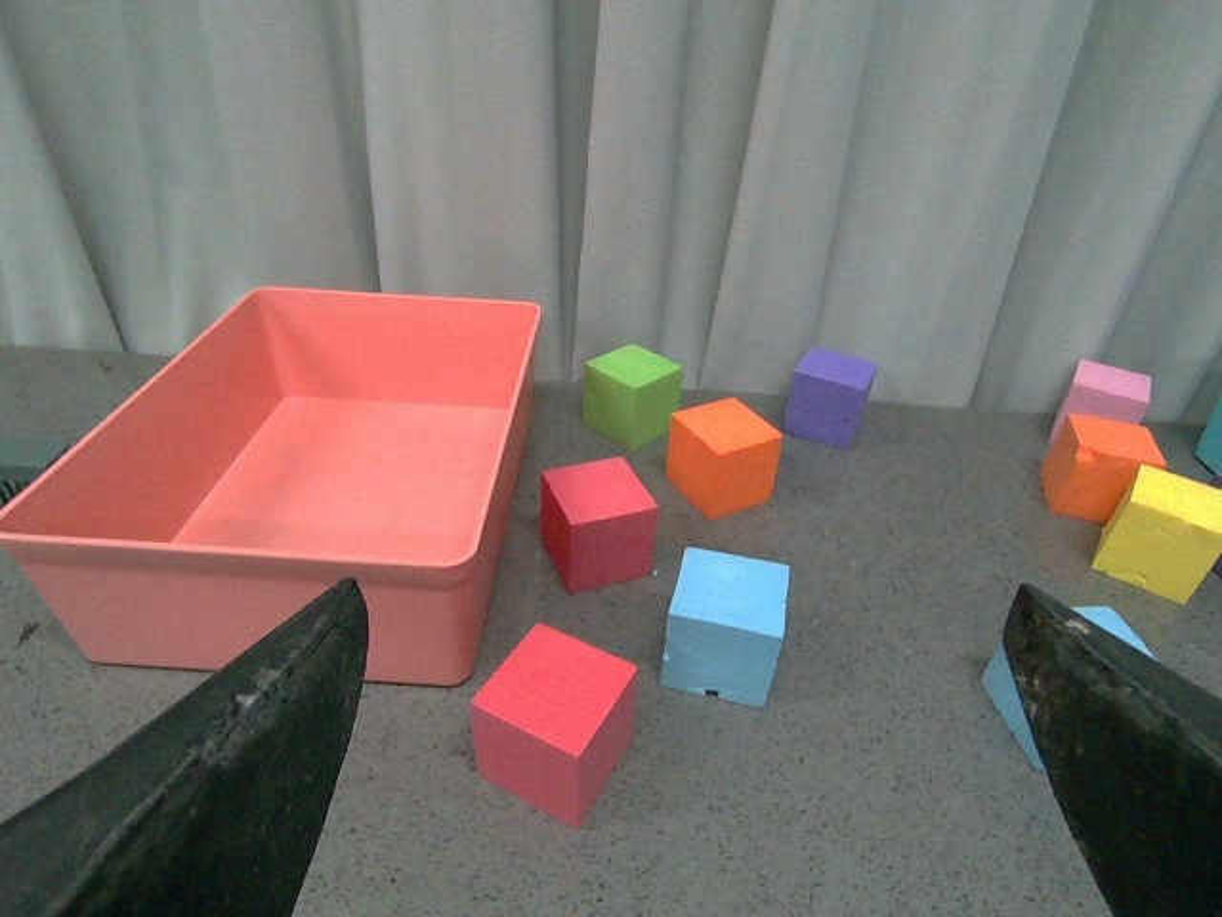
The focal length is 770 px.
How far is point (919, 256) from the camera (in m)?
0.669
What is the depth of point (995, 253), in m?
0.657
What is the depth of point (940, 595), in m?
0.520
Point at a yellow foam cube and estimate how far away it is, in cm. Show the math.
Position in the image: (1159, 543)
Endpoints: (1143, 586), (1186, 478)
Apparent size = sqrt((1186 - 1143)^2 + (586 - 478)^2) = 116 px
Physical size: about 8.1 cm
Depth = focal length * physical size / apparent size = 770 * 8.1 / 116 = 53.8 cm
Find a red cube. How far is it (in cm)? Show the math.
Position in the image: (554, 715)
Endpoints: (513, 792), (593, 646)
Apparent size = sqrt((593 - 513)^2 + (792 - 646)^2) = 166 px
Physical size: about 8.0 cm
Depth = focal length * physical size / apparent size = 770 * 8.0 / 166 = 37.1 cm
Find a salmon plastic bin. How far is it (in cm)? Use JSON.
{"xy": [329, 438], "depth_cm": 64.4}
